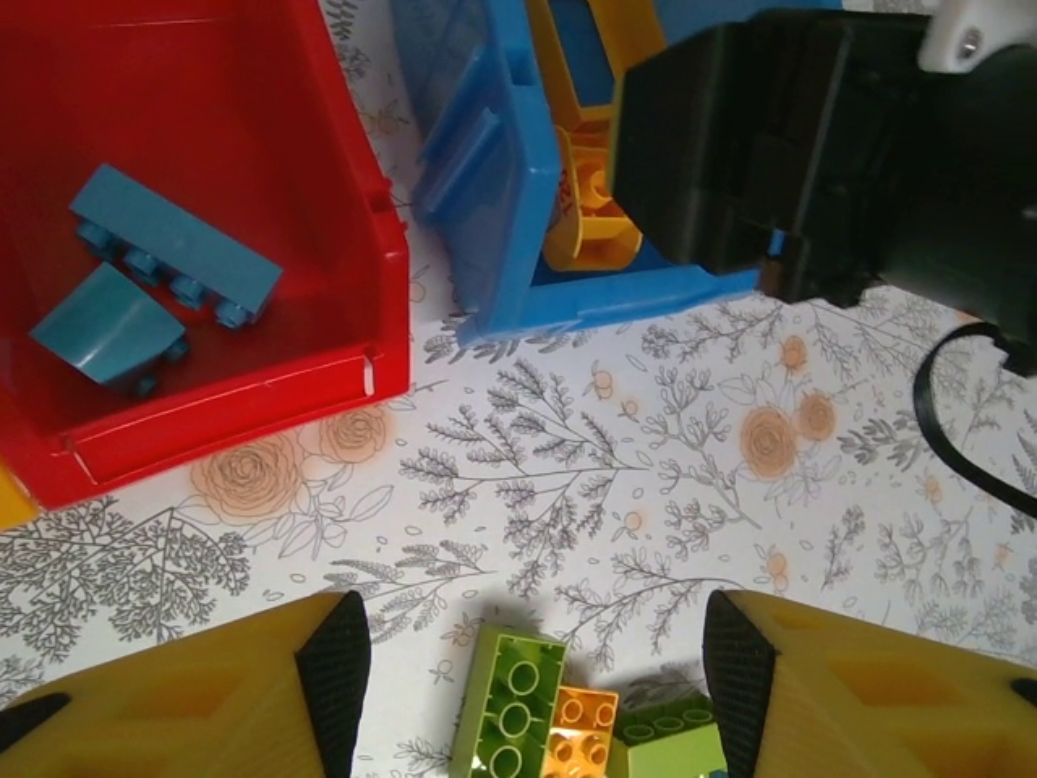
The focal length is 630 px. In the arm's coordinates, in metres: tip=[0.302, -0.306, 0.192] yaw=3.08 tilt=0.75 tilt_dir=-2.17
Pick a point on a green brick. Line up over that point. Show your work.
Green brick: at (516, 705)
Where the gripper would land: (346, 546)
Offset right in the picture ≈ 0.064 m
Offset up in the picture ≈ -0.063 m
Picture right, in the arm's axes = (cos(yaw), sin(yaw)) = (cos(3.08), sin(3.08)) = (-0.998, 0.062)
Picture up, in the arm's axes = (-sin(yaw), cos(yaw)) = (-0.062, -0.998)
Move = offset right * picture right + offset up * picture up = 0.064 * (-0.998, 0.062) + (-0.063) * (-0.062, -0.998) = (-0.060, 0.067) m
New position = tip + move = (0.302, -0.306) + (-0.060, 0.067) = (0.242, -0.239) m
Distance to move = sqrt((-0.060)^2 + 0.067^2) = 0.090 m
Lined up already (within 0.02 m)? 0.090 >= 0.02, so no
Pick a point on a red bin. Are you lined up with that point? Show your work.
Red bin: at (195, 98)
Where the gripper would land: (346, 546)
Offset right in the picture ≈ -0.065 m
Offset up in the picture ≈ 0.174 m
Picture right, in the arm's axes = (cos(yaw), sin(yaw)) = (cos(3.08), sin(3.08)) = (-0.998, 0.062)
Picture up, in the arm's axes = (-sin(yaw), cos(yaw)) = (-0.062, -0.998)
Move = offset right * picture right + offset up * picture up = -0.065 * (-0.998, 0.062) + 0.174 * (-0.062, -0.998) = (0.054, -0.178) m
New position = tip + move = (0.302, -0.306) + (0.054, -0.178) = (0.356, -0.484) m
Distance to move = sqrt(0.054^2 + (-0.178)^2) = 0.186 m
Lined up (within 0.02 m)? 0.186 >= 0.02, so no
